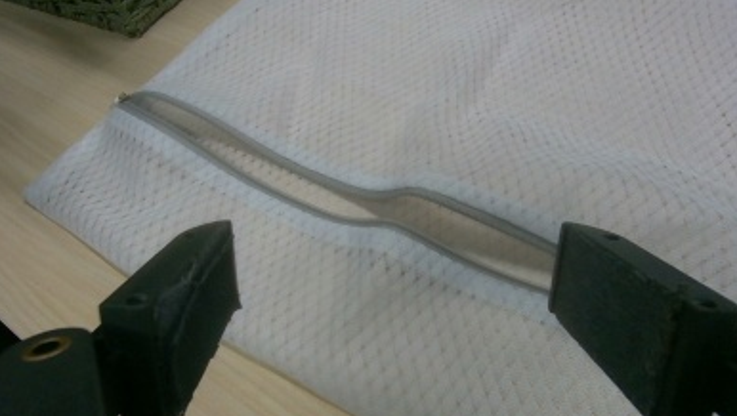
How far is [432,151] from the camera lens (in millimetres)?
218

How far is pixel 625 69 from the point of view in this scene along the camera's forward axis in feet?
0.792

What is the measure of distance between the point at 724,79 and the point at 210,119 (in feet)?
0.933

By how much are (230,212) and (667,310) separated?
18.4 cm

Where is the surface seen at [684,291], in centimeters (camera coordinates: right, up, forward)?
(5.1, -1.3, 6.8)

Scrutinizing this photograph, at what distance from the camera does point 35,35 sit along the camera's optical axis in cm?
30.4

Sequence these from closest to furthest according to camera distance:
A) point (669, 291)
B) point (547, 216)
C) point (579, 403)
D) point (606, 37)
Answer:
point (669, 291)
point (579, 403)
point (547, 216)
point (606, 37)

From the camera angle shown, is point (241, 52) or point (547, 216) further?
point (241, 52)

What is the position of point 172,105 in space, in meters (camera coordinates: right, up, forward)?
(-0.120, 0.062, 0.249)

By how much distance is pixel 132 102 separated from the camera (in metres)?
0.252

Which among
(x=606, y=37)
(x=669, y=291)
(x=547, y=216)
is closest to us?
(x=669, y=291)

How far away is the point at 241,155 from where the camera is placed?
228 millimetres

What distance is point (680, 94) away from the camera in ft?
0.746

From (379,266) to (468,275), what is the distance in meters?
0.039

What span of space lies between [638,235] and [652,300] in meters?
0.128

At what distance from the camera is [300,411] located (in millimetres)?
161

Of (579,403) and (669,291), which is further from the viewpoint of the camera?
(579,403)

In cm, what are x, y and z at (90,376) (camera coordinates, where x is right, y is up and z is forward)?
(-3.7, -2.3, 5.4)

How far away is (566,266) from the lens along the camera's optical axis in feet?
0.310

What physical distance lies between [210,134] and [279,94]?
4.7 centimetres

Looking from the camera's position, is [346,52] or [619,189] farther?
[346,52]

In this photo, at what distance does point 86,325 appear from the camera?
18.5 centimetres
